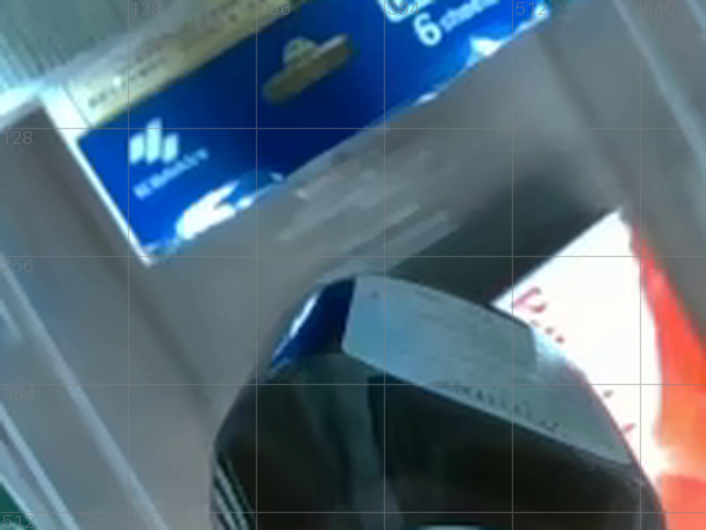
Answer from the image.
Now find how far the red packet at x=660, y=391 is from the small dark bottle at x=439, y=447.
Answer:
approx. 0.157 meters
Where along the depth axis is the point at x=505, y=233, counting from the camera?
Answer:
approx. 0.286 meters
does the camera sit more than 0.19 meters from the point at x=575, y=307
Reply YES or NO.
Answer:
YES
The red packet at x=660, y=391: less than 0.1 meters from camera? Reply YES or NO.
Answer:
NO
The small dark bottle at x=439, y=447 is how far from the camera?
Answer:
approx. 0.104 meters
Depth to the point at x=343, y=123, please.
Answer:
approx. 0.254 meters
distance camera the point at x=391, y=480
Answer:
approx. 0.101 meters
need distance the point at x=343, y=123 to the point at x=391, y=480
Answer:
approx. 0.160 meters
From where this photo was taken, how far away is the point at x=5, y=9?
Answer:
approx. 0.223 meters
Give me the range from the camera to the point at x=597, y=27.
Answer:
approx. 0.283 meters
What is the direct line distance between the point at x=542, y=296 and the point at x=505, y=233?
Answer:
approx. 0.041 meters
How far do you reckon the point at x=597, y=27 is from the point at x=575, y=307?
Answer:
approx. 0.076 meters
